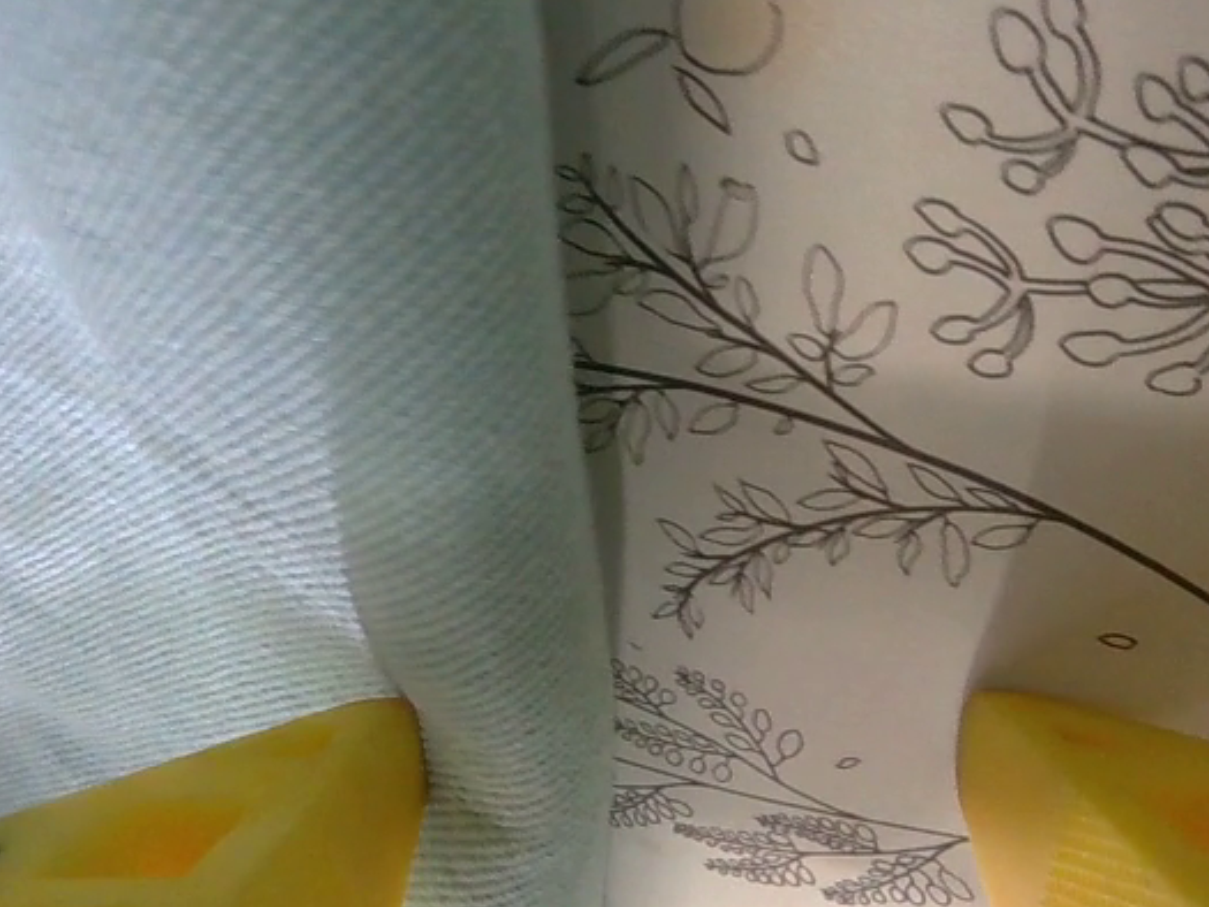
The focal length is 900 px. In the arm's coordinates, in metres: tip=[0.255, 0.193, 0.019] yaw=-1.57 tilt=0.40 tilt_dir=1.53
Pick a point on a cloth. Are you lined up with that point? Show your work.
Cloth: pixel (265, 477)
Going straight down, the gripper lands at: (727, 678)
Error right in the picture ≈ -0.040 m
Error up in the picture ≈ 0.029 m
Picture right, in the arm's axes = (cos(yaw), sin(yaw)) = (cos(-1.57), sin(-1.57)) = (0.001, -1.000)
Picture up, in the arm's axes = (-sin(yaw), cos(yaw)) = (1.000, 0.001)
Move = error right × picture right + error up × picture up = -0.040 × (0.001, -1.000) + 0.029 × (1.000, 0.001) = (0.029, 0.040) m
Target = tip + move = (0.255, 0.193) + (0.029, 0.040) = (0.284, 0.233) m
Distance to move = √(0.029² + 0.040²) = 0.049 m
Lined up (within 0.02 m)? 0.049 ≥ 0.02, so no
